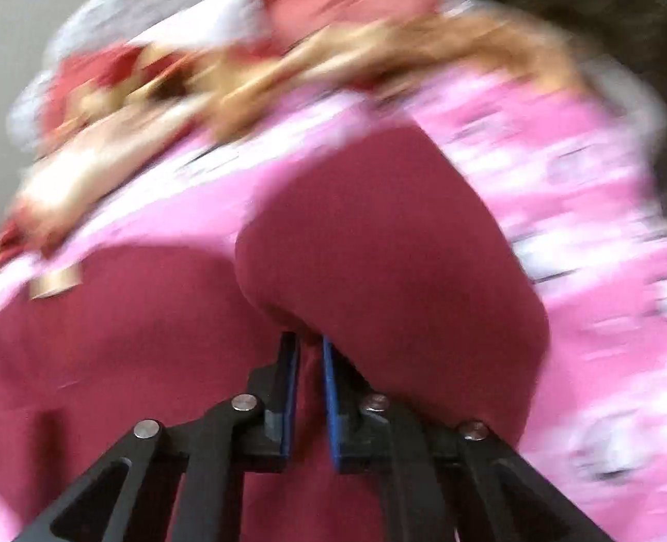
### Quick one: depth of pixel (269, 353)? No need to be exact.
Depth: 14 centimetres.

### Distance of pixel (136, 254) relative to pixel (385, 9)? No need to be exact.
I'd say 64 centimetres.

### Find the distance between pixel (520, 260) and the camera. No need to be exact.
The depth is 16 centimetres.

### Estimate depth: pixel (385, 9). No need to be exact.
I'd estimate 47 centimetres.

